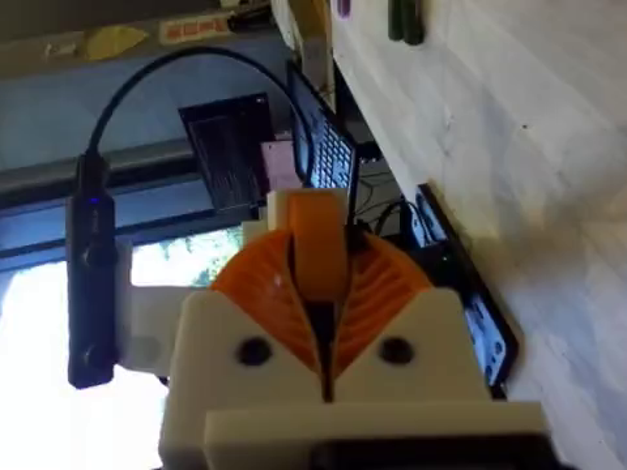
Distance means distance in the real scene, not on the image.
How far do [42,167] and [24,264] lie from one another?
2.406 ft

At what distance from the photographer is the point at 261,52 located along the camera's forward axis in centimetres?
316.0

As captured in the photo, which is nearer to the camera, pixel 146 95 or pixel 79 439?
pixel 79 439

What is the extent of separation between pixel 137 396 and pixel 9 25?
270.8 centimetres

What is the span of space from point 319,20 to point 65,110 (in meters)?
2.596

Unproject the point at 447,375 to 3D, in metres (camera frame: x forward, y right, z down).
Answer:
(0.129, 0.036, 0.038)

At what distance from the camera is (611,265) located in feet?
0.787

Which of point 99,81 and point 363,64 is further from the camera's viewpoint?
point 99,81

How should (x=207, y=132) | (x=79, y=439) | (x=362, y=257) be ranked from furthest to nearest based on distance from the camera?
(x=79, y=439)
(x=207, y=132)
(x=362, y=257)

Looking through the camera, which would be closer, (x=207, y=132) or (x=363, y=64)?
(x=363, y=64)

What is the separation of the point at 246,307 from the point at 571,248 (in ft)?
0.671

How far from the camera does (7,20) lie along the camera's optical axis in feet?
10.998

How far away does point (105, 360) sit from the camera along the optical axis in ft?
0.977

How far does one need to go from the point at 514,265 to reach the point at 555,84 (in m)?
0.136

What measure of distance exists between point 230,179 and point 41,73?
6.067ft

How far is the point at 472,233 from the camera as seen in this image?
0.406 m

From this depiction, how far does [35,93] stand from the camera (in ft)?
10.329

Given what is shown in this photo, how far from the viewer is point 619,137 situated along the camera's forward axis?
0.218m

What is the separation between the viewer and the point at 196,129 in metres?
1.961

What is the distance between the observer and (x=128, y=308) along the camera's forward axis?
1.011 ft

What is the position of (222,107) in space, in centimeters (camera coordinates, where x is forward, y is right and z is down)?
(194.3, -37.0, -52.0)

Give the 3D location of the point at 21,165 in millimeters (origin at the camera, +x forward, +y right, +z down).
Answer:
(3555, -2170, -521)

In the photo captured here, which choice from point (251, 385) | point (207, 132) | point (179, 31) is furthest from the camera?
point (179, 31)
